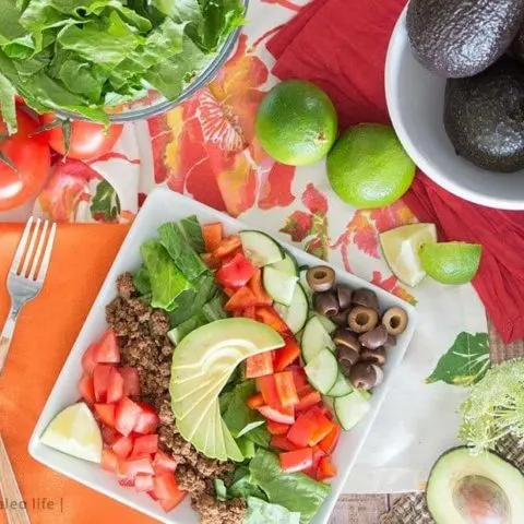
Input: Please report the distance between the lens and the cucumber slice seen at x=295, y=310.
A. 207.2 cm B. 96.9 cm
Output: B
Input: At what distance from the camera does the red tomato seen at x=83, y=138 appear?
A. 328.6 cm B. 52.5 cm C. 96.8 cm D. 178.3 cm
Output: C
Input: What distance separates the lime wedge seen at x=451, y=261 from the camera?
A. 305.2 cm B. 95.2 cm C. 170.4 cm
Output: B
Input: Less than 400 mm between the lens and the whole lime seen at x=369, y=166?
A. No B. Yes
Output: A
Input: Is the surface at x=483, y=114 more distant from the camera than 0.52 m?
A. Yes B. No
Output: A
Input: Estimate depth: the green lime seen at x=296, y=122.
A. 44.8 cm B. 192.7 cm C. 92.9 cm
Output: C
